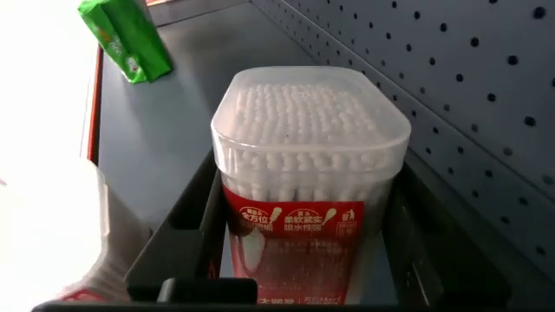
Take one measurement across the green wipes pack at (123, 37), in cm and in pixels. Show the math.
True span ≈ 7.1 cm
Opposite edges: (104, 50), (149, 20)
Span in pixels = sqrt((149 - 104)^2 + (50 - 20)^2) = 54 px
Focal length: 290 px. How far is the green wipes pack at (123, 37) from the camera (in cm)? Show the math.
Depth = focal length * true span / span in pixels = 290 * 7.1 / 54 = 38.1 cm
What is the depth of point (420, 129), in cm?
24.8
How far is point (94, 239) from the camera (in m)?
0.153
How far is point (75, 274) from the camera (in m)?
0.143
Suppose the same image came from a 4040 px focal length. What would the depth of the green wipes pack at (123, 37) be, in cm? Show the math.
Depth = focal length * true span / span in pixels = 4040 * 7.1 / 54 = 531.2 cm
